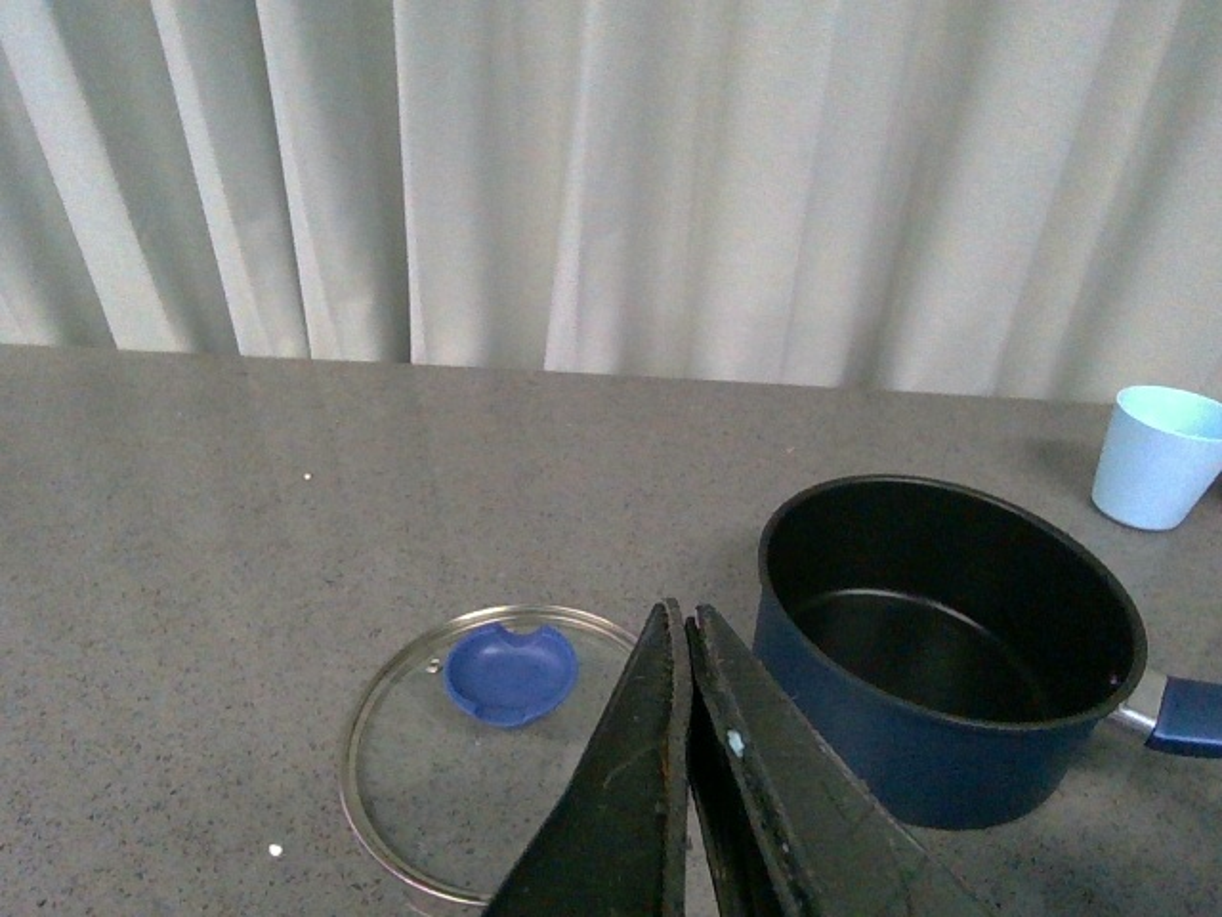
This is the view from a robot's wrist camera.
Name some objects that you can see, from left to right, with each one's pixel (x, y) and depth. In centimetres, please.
glass pot lid: [447, 797], 33.9 cm
dark blue pot: [955, 648], 42.3 cm
light blue cup: [1161, 449], 49.5 cm

